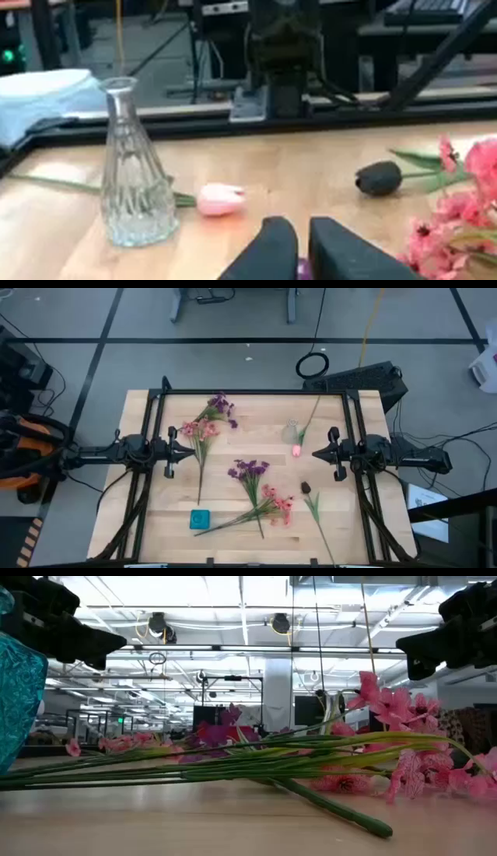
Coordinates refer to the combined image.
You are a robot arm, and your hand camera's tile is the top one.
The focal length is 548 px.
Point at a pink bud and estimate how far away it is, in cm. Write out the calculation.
Position in the image: (221, 200)
Edge pixels: (196, 200), (244, 200)
Span in pixels = 244 − 196 = 48 px
Actual span ≈ 4.7 cm
Distance from the camera = focal length × actual span / span in pixels = 548 × 4.7 / 48 = 53.7 cm
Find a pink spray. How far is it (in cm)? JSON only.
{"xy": [484, 213], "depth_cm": 42.5}
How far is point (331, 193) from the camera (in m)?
0.56
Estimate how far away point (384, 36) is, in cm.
111.6
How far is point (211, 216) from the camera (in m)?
0.53
